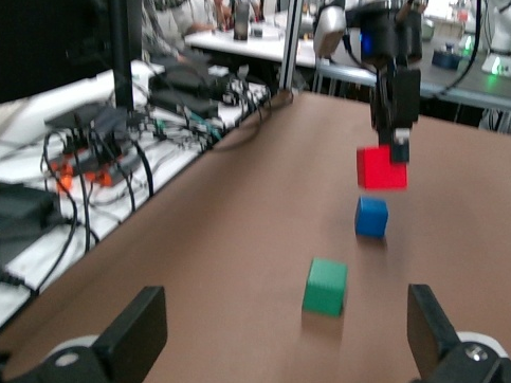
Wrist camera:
Query: If the wrist turned the camera toward the red block at (x=382, y=167), would it be turning right or left?
[A] left
[B] right
Result: B
Query: Placing a thin print of this photo face up on a lightbox and looking down, which side would the blue cube at (x=372, y=217) appear on: left or right?
[A] right
[B] left
Result: A
Query: If only the left half of the picture were blacked out, would the red block at (x=382, y=167) be mostly blacked out too?
[A] yes
[B] no
Result: B
